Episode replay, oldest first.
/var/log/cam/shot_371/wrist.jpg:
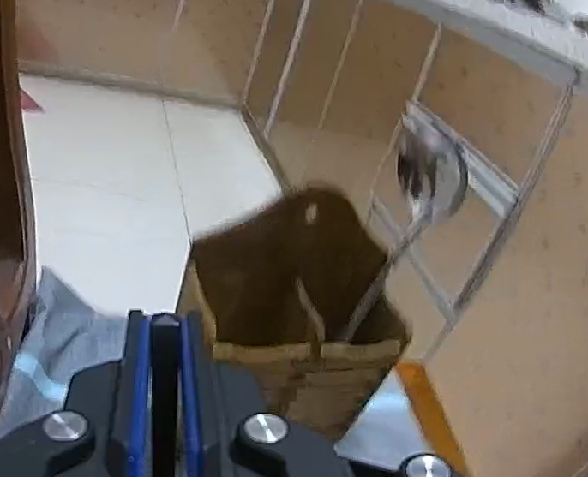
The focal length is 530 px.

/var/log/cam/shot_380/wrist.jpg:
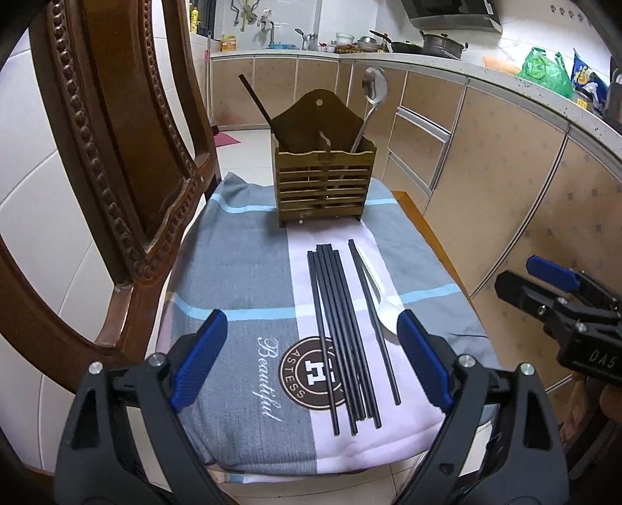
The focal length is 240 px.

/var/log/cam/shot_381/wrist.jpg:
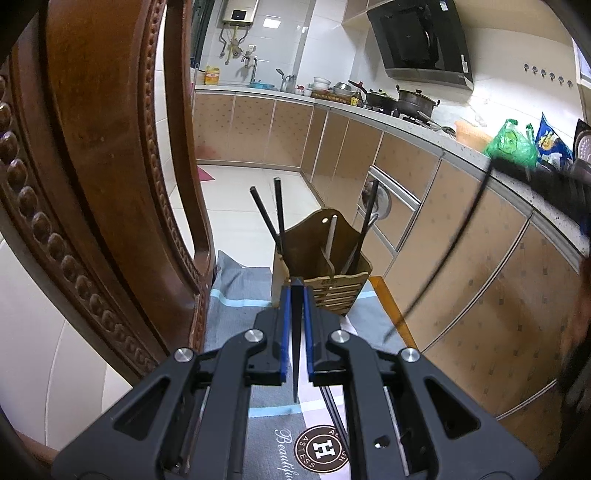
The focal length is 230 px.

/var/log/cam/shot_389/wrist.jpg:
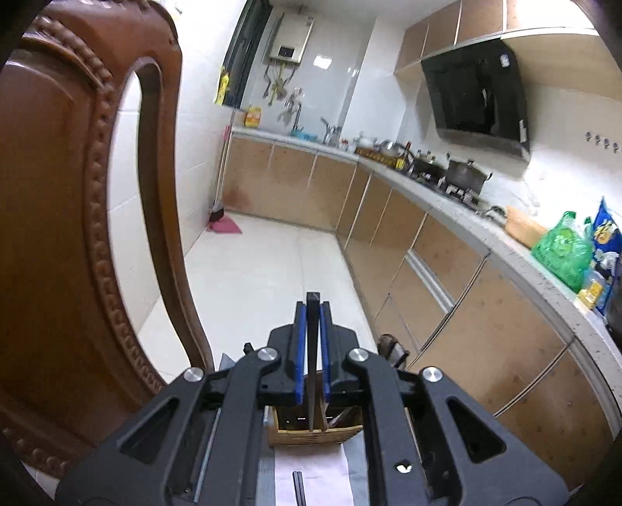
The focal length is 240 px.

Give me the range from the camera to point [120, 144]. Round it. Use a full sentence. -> Point [120, 144] is at a depth of 49 centimetres.
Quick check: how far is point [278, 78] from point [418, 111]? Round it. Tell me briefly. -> Straight-line distance, point [278, 78] to point [418, 111]: 143 centimetres.
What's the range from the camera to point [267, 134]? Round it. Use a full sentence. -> Point [267, 134] sits 184 centimetres from the camera.
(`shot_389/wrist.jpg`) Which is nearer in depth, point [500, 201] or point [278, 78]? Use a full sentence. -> Comparing point [500, 201] with point [278, 78], the nearer to the camera is point [500, 201].
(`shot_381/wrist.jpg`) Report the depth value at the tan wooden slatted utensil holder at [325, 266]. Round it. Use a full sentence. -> The image puts the tan wooden slatted utensil holder at [325, 266] at a depth of 35 centimetres.
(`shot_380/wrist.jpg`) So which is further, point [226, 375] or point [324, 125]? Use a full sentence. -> Ranking point [226, 375] and point [324, 125] by depth, the farther comes out as point [324, 125].
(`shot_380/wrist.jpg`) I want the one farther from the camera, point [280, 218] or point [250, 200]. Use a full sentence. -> Out of point [280, 218] and point [250, 200], the one further from the camera is point [250, 200].
